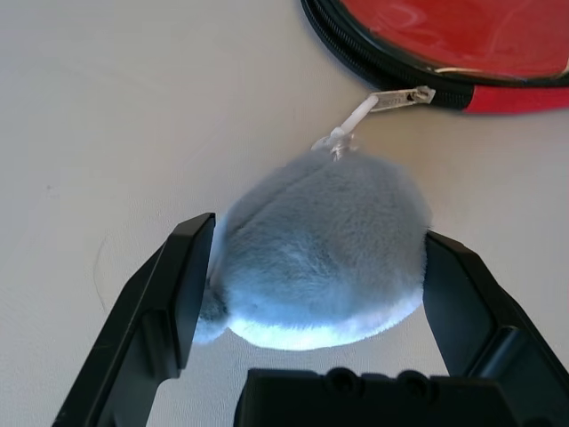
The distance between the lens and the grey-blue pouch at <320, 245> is 0.111 m.
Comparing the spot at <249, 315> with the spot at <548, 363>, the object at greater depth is the spot at <249, 315>.
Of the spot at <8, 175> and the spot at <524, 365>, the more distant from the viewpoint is the spot at <8, 175>.
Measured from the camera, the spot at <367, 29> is 0.174 m away.
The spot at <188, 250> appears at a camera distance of 0.095 m.
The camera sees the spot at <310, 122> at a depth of 0.177 m.
